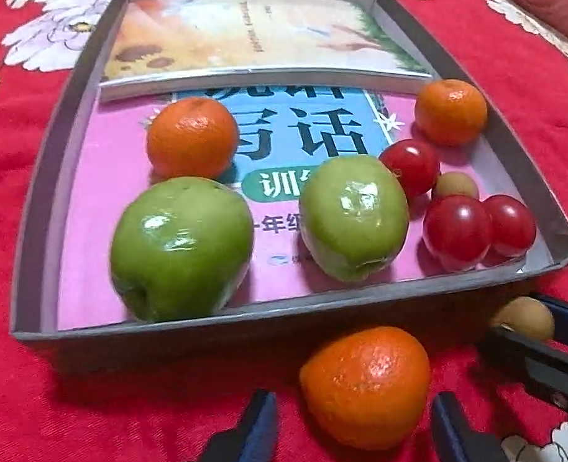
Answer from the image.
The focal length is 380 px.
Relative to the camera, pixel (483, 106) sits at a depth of 191 mm.
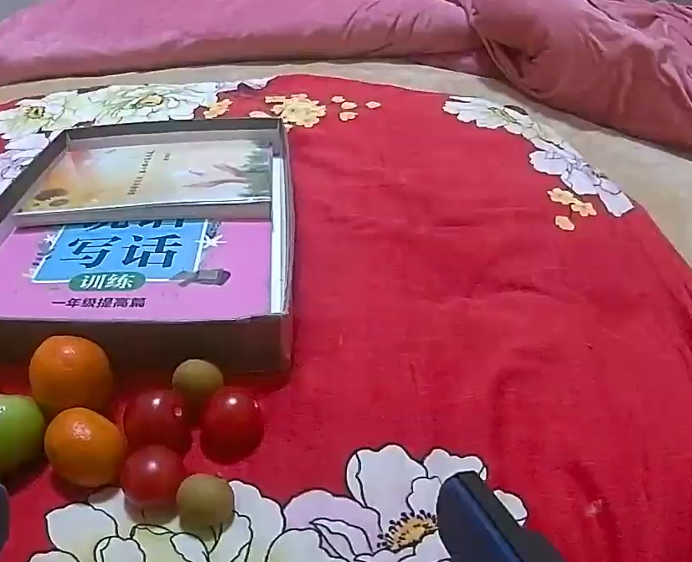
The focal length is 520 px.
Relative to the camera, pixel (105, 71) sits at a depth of 757 mm.
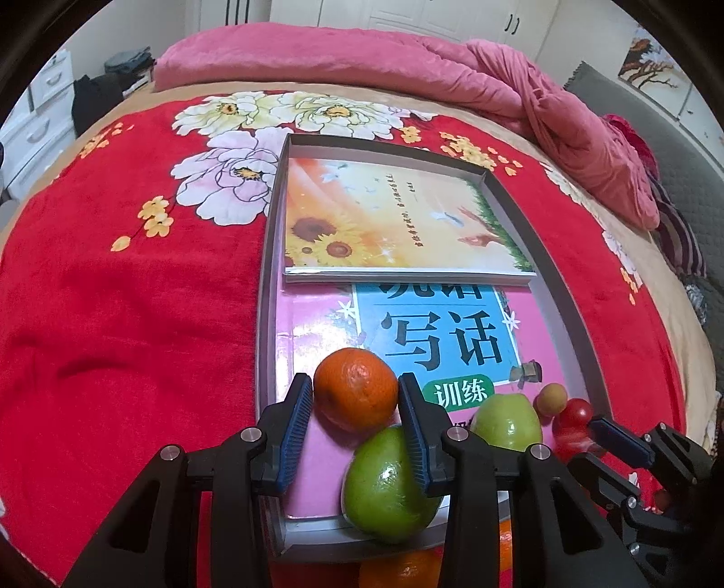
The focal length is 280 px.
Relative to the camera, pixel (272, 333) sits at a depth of 142 mm.
